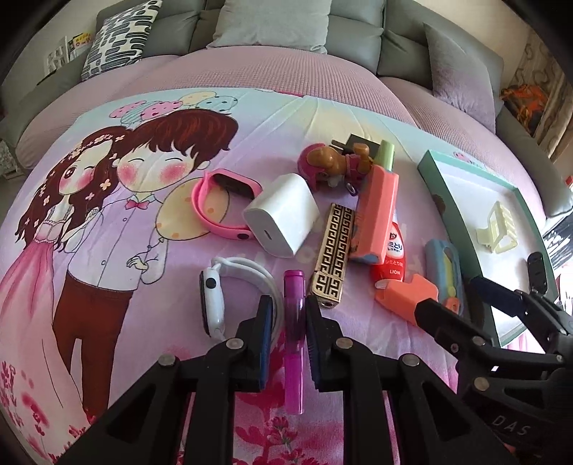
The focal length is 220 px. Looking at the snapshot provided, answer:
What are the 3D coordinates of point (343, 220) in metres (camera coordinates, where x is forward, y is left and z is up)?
(0.162, -0.044, 0.019)

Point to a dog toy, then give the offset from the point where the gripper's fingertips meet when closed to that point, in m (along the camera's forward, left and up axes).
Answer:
(329, 164), offset (0.029, -0.034, 0.098)

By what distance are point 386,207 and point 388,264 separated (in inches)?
1.57

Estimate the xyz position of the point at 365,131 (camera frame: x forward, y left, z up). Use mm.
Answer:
(250, -105, 152)

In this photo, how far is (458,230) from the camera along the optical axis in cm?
16.6

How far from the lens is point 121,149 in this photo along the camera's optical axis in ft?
0.60

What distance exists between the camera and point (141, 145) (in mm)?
189

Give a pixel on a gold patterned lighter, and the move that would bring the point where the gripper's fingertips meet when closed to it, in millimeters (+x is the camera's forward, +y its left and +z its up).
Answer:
(331, 254), offset (15, -31, 30)

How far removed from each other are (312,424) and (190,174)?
0.712 feet

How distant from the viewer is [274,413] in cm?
10.2

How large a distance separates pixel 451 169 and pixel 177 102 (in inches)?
15.80

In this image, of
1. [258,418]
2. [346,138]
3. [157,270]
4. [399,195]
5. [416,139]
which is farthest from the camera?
[416,139]

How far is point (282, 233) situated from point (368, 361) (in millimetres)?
87

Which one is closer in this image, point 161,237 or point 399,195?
point 161,237

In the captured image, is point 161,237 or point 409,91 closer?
point 161,237

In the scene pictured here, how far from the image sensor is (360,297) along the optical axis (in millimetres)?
147

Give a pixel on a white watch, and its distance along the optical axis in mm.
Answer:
[215,304], 107 mm

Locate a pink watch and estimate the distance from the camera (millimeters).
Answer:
(225, 207), 170 millimeters

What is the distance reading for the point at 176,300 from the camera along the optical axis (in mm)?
128

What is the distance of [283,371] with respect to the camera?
0.12m

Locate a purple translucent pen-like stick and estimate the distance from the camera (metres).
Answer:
[294,343], 0.106 metres

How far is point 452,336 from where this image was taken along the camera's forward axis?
8.0 cm

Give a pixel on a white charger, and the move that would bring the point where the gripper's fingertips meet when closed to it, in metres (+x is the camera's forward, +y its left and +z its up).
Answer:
[283, 214], offset (0.000, 0.001, 0.054)
